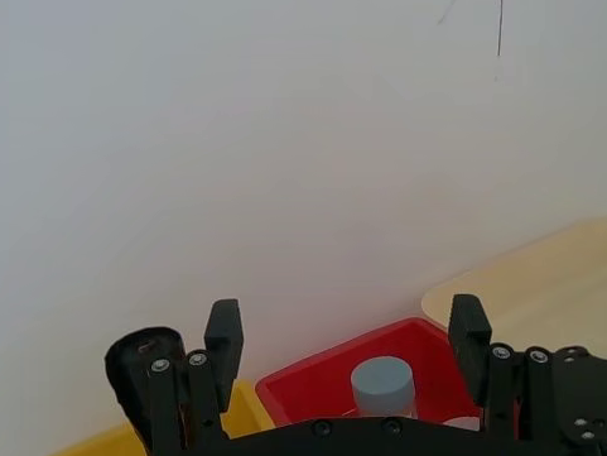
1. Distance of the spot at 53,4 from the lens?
Maybe 36.4 cm.
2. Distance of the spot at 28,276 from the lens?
Maybe 39.1 cm.
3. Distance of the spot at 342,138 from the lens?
Maybe 47.6 cm.
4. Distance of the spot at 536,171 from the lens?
Maybe 58.8 cm.
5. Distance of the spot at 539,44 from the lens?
Maybe 55.1 cm.
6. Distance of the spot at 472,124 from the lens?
Maybe 53.6 cm.
